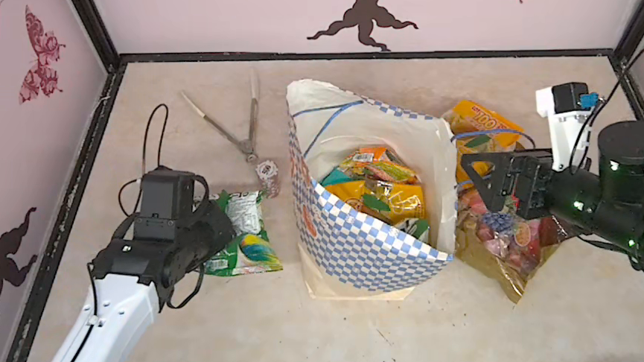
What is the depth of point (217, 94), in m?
1.183
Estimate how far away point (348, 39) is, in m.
1.247
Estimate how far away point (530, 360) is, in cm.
83.0
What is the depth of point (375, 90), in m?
1.180
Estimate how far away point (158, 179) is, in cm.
63.9
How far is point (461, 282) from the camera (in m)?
0.906
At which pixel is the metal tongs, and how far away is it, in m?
(250, 153), 1.057 m
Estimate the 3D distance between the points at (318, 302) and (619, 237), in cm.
52.3
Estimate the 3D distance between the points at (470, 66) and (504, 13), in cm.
13.8
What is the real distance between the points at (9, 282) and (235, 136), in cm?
45.6
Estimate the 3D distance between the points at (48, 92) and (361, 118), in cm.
61.4
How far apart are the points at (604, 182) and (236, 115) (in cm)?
78.2
